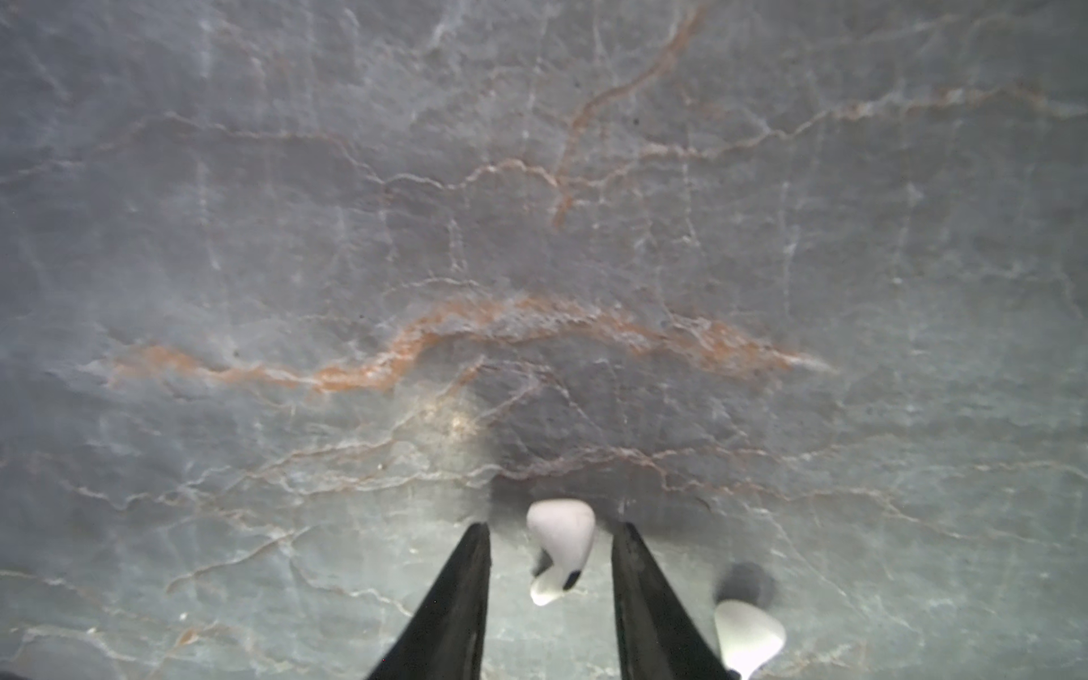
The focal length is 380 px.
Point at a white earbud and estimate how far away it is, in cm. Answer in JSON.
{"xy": [561, 520], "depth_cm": 9.7}
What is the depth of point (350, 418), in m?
0.097
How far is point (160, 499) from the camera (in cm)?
10.7
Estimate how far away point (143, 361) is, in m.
0.096
